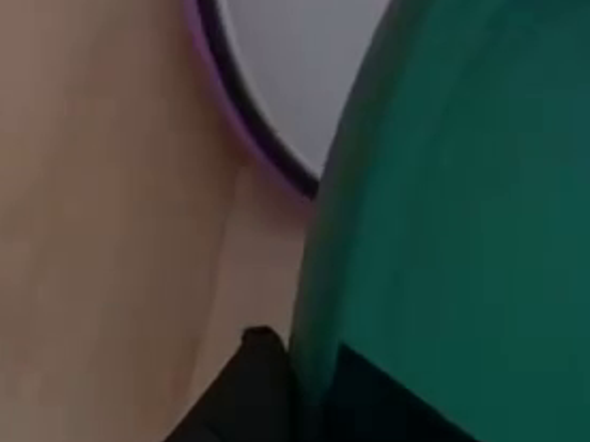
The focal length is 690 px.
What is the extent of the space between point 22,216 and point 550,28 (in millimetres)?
164

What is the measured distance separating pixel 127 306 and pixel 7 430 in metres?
0.057

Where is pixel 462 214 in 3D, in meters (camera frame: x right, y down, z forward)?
(0.028, -0.001, 0.121)

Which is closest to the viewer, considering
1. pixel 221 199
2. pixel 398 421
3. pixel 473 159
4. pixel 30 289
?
pixel 398 421

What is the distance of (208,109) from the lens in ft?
0.884

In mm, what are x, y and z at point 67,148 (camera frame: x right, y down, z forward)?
(-77, -24, 229)

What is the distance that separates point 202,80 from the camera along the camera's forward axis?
267mm

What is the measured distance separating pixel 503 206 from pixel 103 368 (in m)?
0.160

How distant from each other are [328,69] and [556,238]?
198 millimetres

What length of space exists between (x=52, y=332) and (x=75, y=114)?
2.91 inches

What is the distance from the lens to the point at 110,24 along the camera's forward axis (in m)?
0.241

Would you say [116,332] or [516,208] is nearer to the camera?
[516,208]

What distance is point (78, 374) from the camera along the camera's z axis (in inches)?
8.99

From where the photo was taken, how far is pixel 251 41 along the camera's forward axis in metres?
0.285

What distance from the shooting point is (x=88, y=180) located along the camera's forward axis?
234mm

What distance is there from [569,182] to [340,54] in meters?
0.202

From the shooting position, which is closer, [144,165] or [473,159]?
[473,159]

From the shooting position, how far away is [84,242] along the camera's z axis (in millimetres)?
232

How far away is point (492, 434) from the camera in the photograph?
134mm

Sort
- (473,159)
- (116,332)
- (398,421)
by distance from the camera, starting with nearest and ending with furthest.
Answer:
(398,421) < (473,159) < (116,332)

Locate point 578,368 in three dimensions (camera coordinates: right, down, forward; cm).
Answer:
(5.8, 3.0, 14.5)

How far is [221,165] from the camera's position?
0.273 metres

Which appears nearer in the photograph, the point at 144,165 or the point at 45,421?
the point at 45,421
